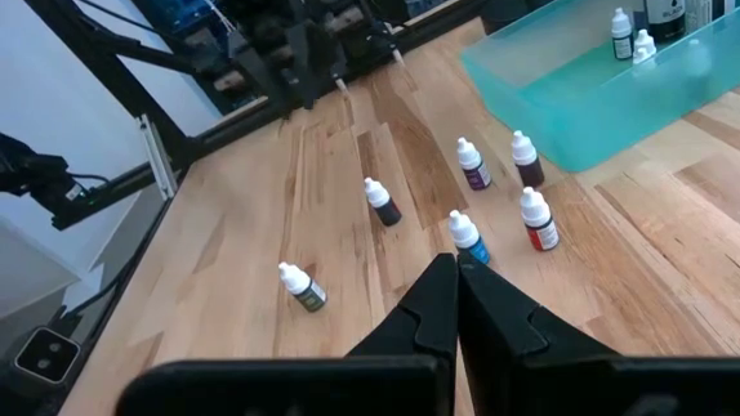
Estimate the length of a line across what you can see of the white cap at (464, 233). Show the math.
Physical size ≈ 2.6 cm
Opposite edges: (457, 210), (469, 247)
Size in pixels = √((469 − 457)² + (247 − 210)²) = 39 px
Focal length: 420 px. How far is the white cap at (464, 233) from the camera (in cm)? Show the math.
Depth = focal length × physical size / size in pixels = 420 × 2.6 / 39 = 28.0 cm
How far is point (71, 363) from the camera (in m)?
0.39
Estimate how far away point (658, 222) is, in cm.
26.4
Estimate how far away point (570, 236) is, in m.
0.28
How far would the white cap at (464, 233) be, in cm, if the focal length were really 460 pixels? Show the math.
Depth = focal length × physical size / size in pixels = 460 × 2.6 / 39 = 30.7 cm
